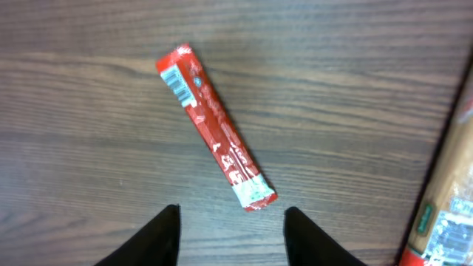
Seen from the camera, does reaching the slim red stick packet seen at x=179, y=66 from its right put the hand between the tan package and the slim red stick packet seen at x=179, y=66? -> yes
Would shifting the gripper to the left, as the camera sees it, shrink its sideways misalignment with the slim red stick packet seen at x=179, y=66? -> yes
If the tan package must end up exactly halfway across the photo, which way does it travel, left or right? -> left
